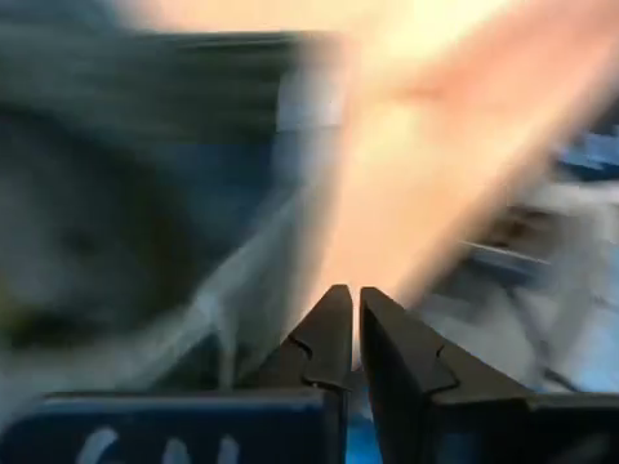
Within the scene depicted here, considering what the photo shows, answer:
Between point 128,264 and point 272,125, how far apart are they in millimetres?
82

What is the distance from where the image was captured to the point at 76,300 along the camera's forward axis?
0.503ft

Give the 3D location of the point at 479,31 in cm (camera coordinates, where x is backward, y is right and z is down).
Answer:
(-24.2, 10.0, -11.8)

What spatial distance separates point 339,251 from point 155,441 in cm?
17.7

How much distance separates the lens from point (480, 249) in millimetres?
257

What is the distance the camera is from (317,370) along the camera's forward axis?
63 millimetres

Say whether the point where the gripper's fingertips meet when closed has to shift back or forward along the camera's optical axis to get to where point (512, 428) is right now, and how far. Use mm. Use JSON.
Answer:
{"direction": "back", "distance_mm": 70}

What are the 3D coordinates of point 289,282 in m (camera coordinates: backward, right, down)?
(-0.197, -0.009, 0.024)

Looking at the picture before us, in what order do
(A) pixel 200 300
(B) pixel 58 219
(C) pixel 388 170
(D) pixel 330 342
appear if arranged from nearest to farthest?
(D) pixel 330 342 < (B) pixel 58 219 < (A) pixel 200 300 < (C) pixel 388 170

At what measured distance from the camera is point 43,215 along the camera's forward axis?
0.146 meters

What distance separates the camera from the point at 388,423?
7.7cm

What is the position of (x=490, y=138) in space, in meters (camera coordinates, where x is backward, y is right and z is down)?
(-0.257, 0.113, -0.058)

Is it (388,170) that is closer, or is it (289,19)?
(289,19)

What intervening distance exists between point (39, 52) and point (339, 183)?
12.8cm

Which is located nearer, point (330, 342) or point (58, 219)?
point (330, 342)

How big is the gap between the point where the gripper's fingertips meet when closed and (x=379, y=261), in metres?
0.117

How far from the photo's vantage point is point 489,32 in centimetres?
24.6

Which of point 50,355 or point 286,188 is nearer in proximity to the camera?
point 50,355

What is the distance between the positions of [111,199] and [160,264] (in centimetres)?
3.1

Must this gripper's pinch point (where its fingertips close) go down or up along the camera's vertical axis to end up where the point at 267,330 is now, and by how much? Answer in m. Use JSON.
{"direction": "down", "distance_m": 0.025}

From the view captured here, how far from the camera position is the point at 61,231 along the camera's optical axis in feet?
0.489

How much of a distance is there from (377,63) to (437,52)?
0.044m

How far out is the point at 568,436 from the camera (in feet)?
0.116

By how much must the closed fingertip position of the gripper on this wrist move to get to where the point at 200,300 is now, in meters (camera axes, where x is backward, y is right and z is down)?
(-0.066, -0.059, 0.009)

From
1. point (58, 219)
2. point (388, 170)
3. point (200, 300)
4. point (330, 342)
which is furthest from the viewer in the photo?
point (388, 170)

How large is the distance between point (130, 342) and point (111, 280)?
0.025 meters

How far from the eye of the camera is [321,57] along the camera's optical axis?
193 mm
